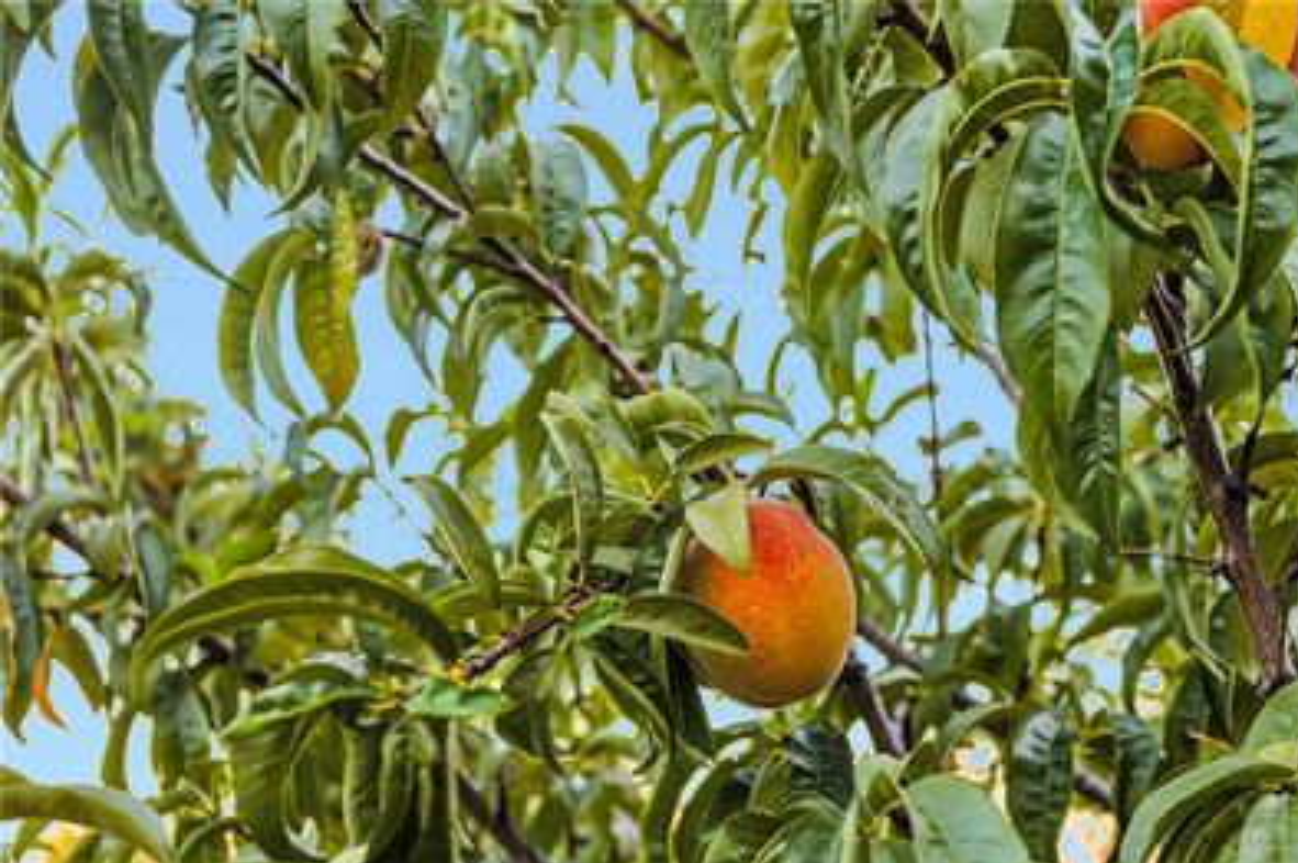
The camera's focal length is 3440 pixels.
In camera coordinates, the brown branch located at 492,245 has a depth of 1.512 m.
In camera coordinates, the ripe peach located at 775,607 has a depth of 1.148 m.
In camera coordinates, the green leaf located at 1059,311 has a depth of 0.967 m.
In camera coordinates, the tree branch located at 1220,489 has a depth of 1.124 m.
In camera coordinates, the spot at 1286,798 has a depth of 1.050 m.
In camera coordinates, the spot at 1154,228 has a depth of 0.999 m.
